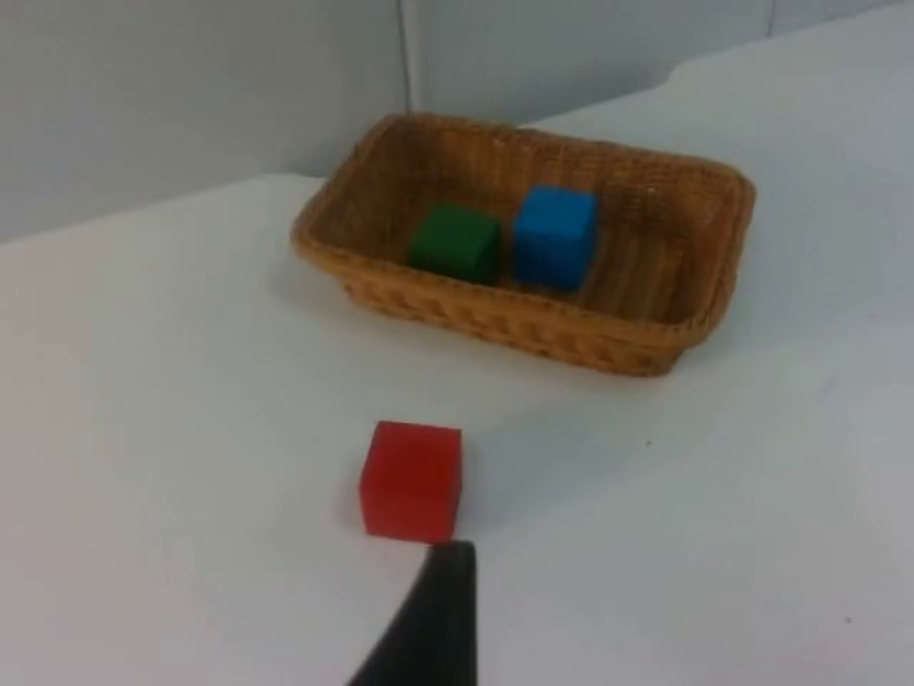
### Sanity check: how long is the basket really?
29.6 cm

### Along the viewing direction, how far away is the red cube?
47.3 cm

### If I'm looking through this camera, how far away is the basket?
58.3 cm

